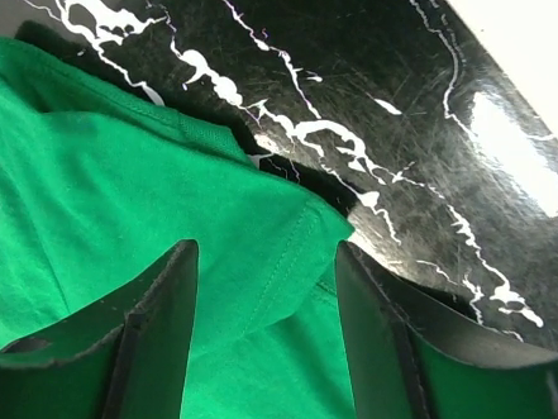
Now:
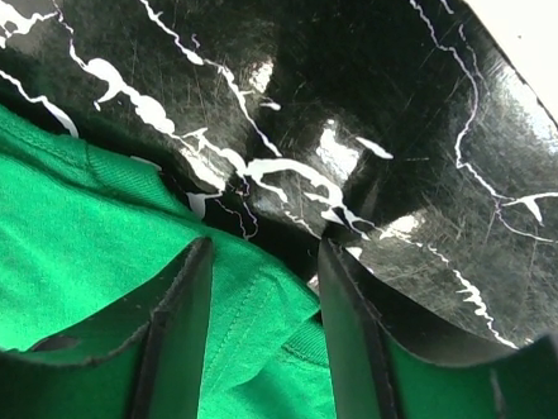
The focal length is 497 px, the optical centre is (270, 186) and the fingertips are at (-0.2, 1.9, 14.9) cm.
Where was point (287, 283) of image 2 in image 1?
[327, 215]
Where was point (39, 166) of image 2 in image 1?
[142, 126]
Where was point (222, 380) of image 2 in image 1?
[270, 310]
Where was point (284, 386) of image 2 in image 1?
[316, 332]
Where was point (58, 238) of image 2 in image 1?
[146, 188]
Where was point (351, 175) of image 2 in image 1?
[371, 130]
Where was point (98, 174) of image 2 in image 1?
[186, 132]
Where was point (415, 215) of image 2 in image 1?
[418, 159]
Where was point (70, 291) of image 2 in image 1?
[144, 242]
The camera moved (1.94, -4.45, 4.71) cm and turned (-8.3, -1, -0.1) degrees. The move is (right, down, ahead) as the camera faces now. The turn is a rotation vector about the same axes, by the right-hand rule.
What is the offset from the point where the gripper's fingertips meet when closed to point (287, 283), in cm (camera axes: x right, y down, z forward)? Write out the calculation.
Match in image 1: (327, 215)
Lens distortion: small
With the camera's turn undone = (327, 215) rotated by (8.3, 1, 0.1) degrees = (336, 143)
Disparity in y = 143 - 283 = -140 px
Pixels from centre = 143 - 186 = -43 px
Depth = (focal length · move down - pixels from centre · move ahead) / disparity = (497 · (-4.45) - (-43) · 4.71) / (-140) = (-2211.65 - (-202.53)) / (-140) = -2009.12 / (-140) = 14.4 cm
Right of the camera = (x - centre x) · depth / focal length = (287 - 270) · 14.4 / 497 = 0.5 cm
Down from the camera = (y - centre y) · depth / focal length = (283 - 186) · 14.4 / 497 = 2.8 cm
Offset = (right, down, depth) - fingertips = (0.5, 2.8, 14.4) - (-0.2, 1.9, 14.9) = (0.7, 0.9, -0.5) cm
Is that point where the fingertips would close? yes
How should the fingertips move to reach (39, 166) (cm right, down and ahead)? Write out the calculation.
Match in image 1: (142, 126)
Lens distortion: small
With the camera's turn undone = (142, 126) rotated by (8.3, 1, 0.1) degrees = (148, 51)
Disparity in y = 51 - 166 = -115 px
Pixels from centre = 51 - 186 = -135 px
Depth = (focal length · move down - pixels from centre · move ahead) / disparity = (497 · (-4.45) - (-135) · 4.71) / (-115) = (-2211.65 - (-635.85)) / (-115) = -1575.8 / (-115) = 13.7 cm
Right of the camera = (x - centre x) · depth / focal length = (39 - 270) · 13.7 / 497 = -6.4 cm
Down from the camera = (y - centre y) · depth / focal length = (166 - 186) · 13.7 / 497 = -0.6 cm
Offset = (right, down, depth) - fingertips = (-6.4, -0.6, 13.7) - (-0.2, 1.9, 14.9) = (-6.2, -2.5, -1.2) cm
Is that point where the fingertips would close? no
